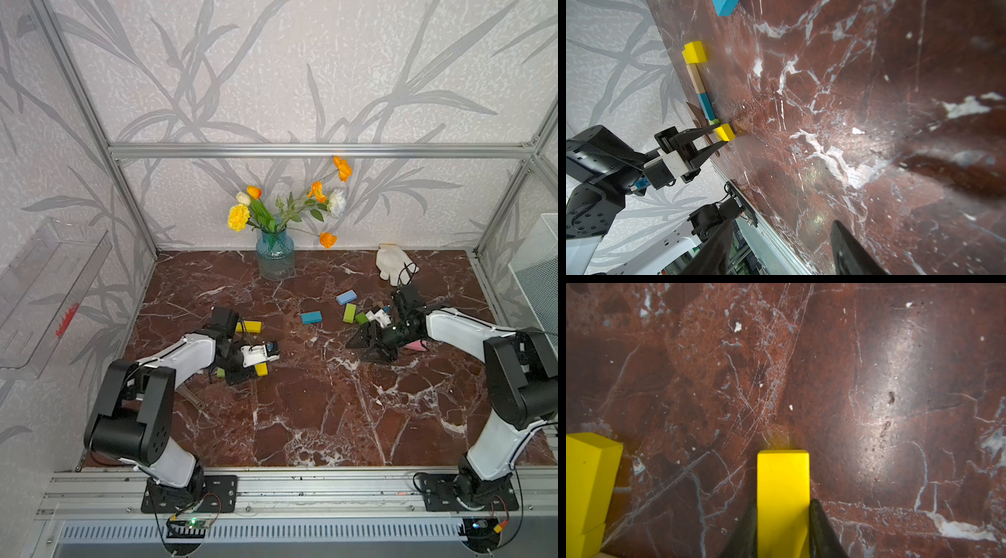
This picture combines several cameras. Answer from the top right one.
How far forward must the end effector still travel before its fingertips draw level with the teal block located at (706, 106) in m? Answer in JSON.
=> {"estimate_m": 0.294}
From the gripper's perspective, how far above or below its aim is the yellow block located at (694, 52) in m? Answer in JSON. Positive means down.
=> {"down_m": -0.092}
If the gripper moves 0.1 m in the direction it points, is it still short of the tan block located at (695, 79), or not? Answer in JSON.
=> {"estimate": true}
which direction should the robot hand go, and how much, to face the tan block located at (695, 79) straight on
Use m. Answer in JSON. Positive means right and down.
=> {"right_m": -0.192, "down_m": -0.043}
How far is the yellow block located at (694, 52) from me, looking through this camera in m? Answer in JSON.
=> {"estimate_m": 0.264}
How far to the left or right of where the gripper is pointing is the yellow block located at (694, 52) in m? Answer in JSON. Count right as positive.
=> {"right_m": -0.150}
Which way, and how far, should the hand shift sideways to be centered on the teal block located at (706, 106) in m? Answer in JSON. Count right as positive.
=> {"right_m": -0.180}
